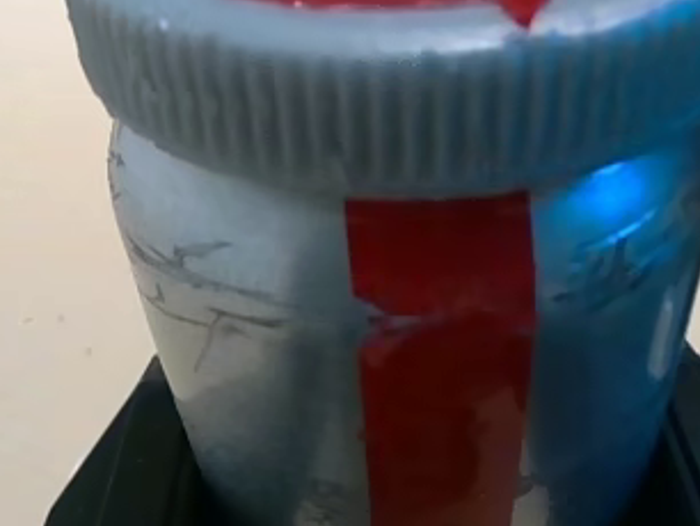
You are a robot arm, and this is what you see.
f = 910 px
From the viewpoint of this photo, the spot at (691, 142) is 7.5 cm away.
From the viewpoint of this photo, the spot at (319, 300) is 7.5 cm away.
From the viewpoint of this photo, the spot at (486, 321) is 7.3 cm away.
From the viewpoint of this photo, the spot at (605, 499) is 9.7 cm away.
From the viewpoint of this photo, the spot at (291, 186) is 7.0 cm away.
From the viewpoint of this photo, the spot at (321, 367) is 7.8 cm away.
